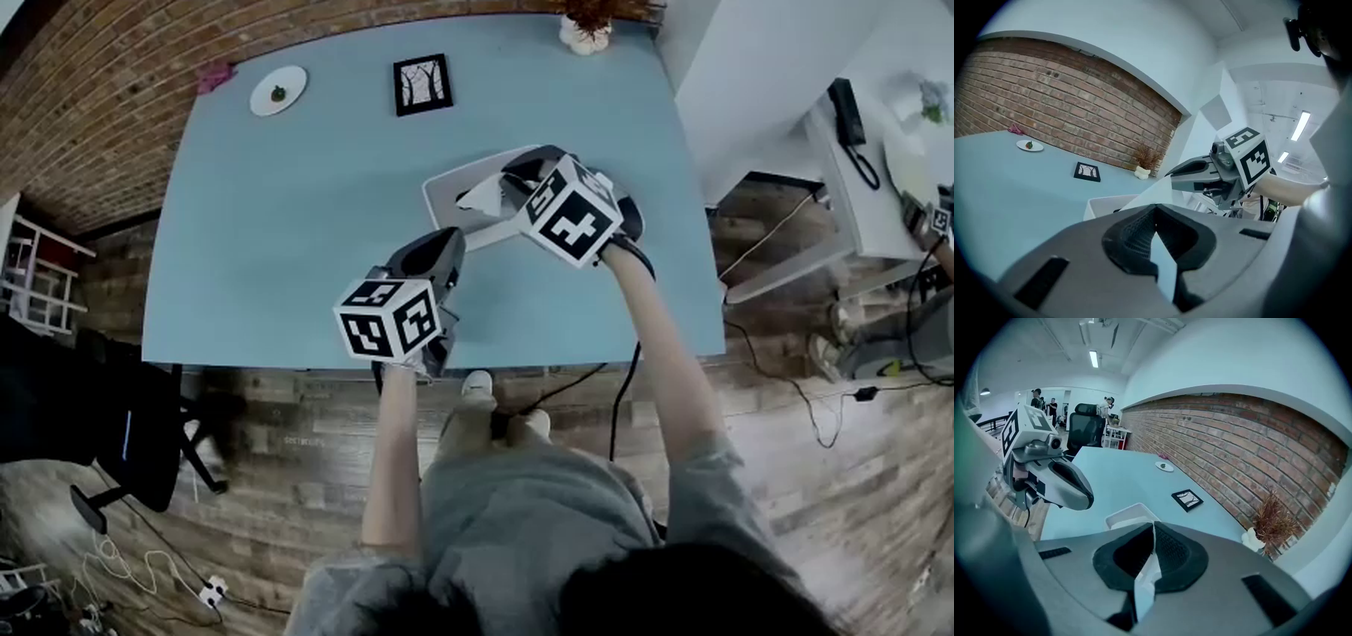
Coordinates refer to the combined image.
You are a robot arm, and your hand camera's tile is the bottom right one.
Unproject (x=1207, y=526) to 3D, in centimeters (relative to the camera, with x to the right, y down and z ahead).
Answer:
(22.5, 21.0, 33.9)

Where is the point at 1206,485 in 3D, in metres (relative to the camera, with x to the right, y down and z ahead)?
(0.365, 0.069, 0.609)

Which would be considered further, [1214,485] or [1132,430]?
[1132,430]

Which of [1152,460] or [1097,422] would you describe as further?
[1097,422]

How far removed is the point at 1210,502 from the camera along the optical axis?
0.506 m

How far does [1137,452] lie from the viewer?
0.881 metres

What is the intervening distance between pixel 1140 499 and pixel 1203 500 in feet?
1.098

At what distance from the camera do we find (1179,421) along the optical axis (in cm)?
82.6

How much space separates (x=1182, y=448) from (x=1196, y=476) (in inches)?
11.30

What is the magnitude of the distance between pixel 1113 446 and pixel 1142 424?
137.4 cm

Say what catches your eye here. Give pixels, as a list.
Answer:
- tissue [1145, 579]
- box [1130, 516]

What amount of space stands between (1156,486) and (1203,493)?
325 millimetres

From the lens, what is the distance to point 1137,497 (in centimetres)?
37.9

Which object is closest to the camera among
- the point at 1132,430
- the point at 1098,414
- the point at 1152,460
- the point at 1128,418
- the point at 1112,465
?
the point at 1112,465

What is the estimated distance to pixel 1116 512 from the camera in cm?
28.7

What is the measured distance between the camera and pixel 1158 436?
1.154 meters

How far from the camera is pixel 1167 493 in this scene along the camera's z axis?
459 millimetres

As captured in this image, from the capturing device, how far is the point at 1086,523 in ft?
0.711
